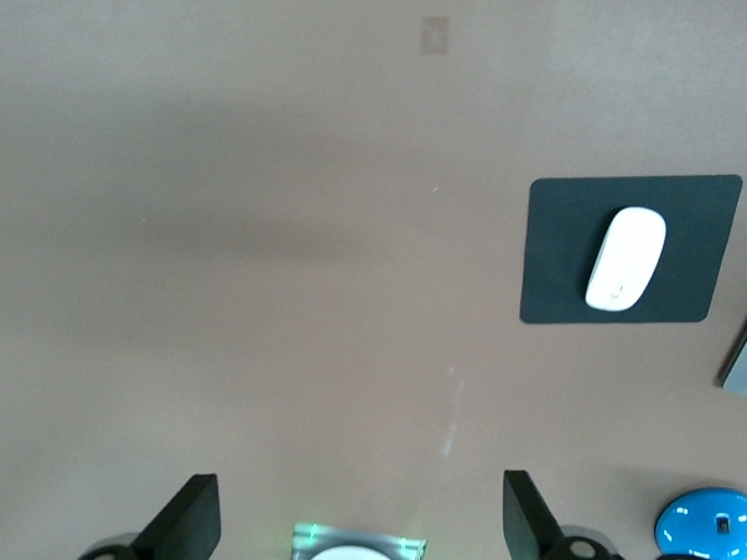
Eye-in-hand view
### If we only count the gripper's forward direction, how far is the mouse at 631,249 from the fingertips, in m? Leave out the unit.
0.322

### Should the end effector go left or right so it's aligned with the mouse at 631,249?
right

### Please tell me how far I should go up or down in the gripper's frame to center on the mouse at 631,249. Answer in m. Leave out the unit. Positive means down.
-0.084

